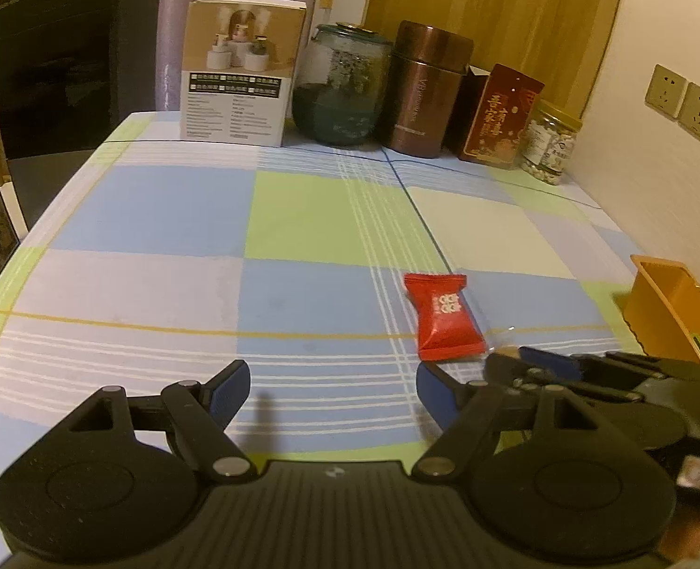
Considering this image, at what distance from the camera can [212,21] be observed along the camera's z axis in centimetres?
27.7

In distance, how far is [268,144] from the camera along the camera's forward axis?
39.9 cm

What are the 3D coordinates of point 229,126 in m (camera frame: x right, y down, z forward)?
(-0.142, -0.189, 0.372)

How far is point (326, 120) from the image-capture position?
1.353 feet

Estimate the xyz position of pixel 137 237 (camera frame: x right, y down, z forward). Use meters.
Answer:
(-0.168, -0.037, 0.241)

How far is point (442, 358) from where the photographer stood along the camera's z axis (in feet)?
0.721

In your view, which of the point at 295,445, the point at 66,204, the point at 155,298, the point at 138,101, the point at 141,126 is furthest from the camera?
the point at 138,101

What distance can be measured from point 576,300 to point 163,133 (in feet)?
1.735

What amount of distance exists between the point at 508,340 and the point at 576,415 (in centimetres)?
18.5

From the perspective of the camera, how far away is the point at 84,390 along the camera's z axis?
5.78 inches

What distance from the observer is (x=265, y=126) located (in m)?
0.382

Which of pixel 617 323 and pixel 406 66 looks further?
pixel 406 66

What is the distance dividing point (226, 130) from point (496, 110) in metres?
0.385

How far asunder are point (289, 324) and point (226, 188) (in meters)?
0.173

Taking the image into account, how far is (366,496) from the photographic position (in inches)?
2.11

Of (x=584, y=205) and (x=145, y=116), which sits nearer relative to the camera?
(x=145, y=116)

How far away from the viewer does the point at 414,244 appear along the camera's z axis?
1.041 ft

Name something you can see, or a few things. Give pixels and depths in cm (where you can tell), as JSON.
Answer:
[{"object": "glass jar", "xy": [339, 88]}, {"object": "orange container", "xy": [667, 308]}, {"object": "red box", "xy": [501, 116], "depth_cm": 45.7}, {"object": "brown canister", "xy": [426, 90], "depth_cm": 41.5}, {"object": "red wrapped candy", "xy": [444, 315], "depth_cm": 23.0}, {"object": "white product box", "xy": [241, 74], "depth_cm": 32.9}]
